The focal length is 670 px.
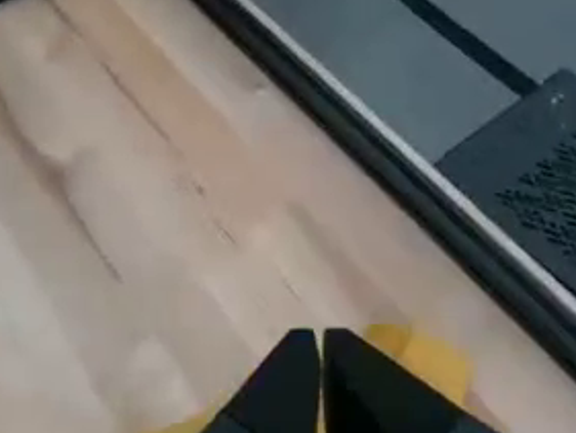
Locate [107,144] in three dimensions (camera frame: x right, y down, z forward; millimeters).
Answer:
(-129, -51, 470)

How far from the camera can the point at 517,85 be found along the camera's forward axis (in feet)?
5.23

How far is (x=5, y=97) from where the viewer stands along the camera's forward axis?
0.49 m

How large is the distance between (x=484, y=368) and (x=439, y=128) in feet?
3.82

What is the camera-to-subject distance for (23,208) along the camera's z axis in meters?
0.43

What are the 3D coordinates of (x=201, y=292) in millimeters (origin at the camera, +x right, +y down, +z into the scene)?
(-53, 47, 405)

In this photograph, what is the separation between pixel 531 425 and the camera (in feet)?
1.21

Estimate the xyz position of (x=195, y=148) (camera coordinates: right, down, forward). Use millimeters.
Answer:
(-67, -48, 473)

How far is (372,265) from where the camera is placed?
0.42m

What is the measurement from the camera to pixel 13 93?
495 millimetres

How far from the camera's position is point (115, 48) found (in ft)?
1.74

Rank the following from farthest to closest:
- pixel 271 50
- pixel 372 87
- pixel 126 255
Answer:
pixel 372 87, pixel 271 50, pixel 126 255

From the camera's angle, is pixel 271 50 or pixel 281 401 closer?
pixel 281 401

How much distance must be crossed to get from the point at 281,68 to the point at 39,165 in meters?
0.19

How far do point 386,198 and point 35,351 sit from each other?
24.5 centimetres

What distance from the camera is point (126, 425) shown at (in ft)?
1.16

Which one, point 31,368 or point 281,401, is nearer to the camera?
point 281,401

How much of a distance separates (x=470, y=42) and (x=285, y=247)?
1.40m

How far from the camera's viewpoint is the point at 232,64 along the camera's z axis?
1.726 ft

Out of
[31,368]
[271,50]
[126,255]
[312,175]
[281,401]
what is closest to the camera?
[281,401]

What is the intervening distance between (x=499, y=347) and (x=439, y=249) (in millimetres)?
73

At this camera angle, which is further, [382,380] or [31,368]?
[31,368]

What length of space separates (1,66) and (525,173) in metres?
0.49
